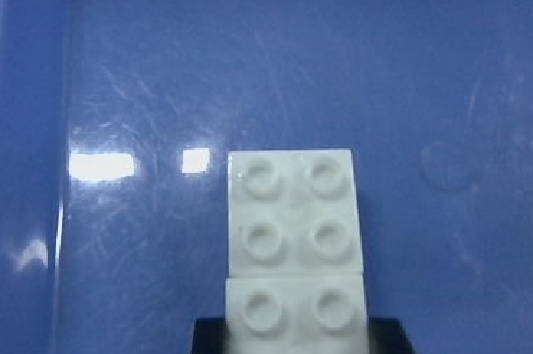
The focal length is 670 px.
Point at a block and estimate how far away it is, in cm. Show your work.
Pixel: (294, 226)
Edge pixels: (228, 214), (356, 211)
Apparent size = sqrt((356 - 228)**2 + (214 - 211)**2) = 128 px
Actual size ~ 3.1 cm
Distance = focal length * actual size / apparent size = 670 * 3.1 / 128 = 16.2 cm
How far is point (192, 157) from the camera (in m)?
0.193
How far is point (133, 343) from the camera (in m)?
0.171
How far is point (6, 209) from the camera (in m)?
0.168
